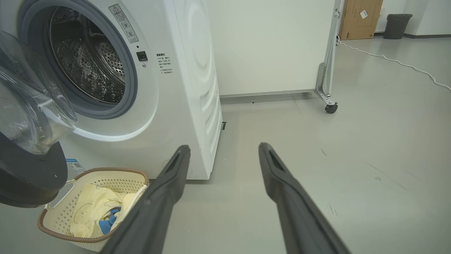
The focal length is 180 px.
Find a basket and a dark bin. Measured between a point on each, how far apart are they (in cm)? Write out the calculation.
Basket: pixel (124, 180), depth ~ 60.7 cm
Dark bin: pixel (396, 19), depth ~ 229.3 cm
Offset in the image plane ~ 320.9 cm
Depth offset = 229.3 - 60.7 = 168.6 cm
Total distance = sqrt(offset in the image plane**2 + depth offset**2) = sqrt(320.9**2 + 168.6**2) = 362.5 cm
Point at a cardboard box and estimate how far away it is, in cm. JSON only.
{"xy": [362, 10], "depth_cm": 233.9}
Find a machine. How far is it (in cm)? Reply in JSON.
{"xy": [125, 49], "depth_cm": 42.0}
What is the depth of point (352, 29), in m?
2.477
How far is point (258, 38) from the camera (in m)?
0.953
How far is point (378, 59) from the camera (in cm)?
164.0
